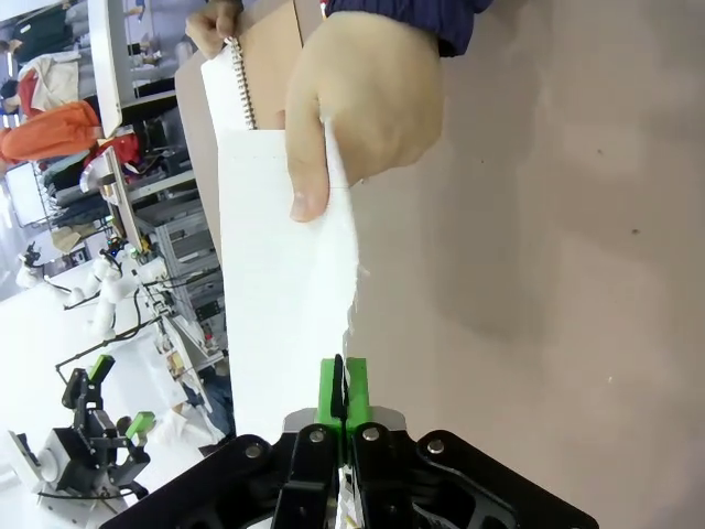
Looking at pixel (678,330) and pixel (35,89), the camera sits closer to pixel (678,330).
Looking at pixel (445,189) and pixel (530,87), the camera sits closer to pixel (530,87).
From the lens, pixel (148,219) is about 7.5 feet away.
